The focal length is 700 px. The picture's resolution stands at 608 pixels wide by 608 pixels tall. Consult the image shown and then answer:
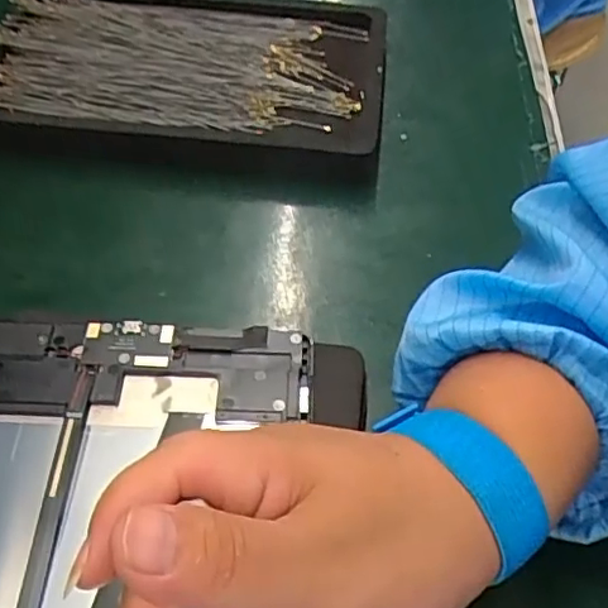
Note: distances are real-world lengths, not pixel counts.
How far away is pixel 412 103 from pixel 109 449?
295mm

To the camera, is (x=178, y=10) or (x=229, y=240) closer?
(x=229, y=240)

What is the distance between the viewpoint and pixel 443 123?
442mm

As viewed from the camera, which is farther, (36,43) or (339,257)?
(36,43)

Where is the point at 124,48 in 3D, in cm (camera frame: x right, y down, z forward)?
(-11.8, -16.9, 46.1)

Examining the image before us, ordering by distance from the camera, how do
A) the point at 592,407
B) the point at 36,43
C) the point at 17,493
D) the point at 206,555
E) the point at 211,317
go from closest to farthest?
1. the point at 206,555
2. the point at 592,407
3. the point at 17,493
4. the point at 211,317
5. the point at 36,43

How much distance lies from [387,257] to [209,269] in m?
0.091

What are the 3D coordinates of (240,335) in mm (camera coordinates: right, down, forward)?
(-26, 13, 293)

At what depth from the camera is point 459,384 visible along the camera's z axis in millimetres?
229

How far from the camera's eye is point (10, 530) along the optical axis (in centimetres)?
23.8

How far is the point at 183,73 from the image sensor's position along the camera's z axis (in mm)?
441

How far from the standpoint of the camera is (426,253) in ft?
1.190

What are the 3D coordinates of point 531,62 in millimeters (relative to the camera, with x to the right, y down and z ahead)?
(146, -155, 459)

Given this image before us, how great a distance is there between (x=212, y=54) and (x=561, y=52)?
75.2cm

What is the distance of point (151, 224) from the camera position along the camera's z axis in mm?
379

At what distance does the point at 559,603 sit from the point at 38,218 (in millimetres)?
307

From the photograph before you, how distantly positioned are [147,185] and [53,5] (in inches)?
7.58

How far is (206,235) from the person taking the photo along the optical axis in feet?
1.224

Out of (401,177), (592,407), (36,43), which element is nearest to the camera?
(592,407)

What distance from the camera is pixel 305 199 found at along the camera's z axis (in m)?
0.402

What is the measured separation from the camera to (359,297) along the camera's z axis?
1.129 feet

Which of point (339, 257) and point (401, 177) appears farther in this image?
point (401, 177)
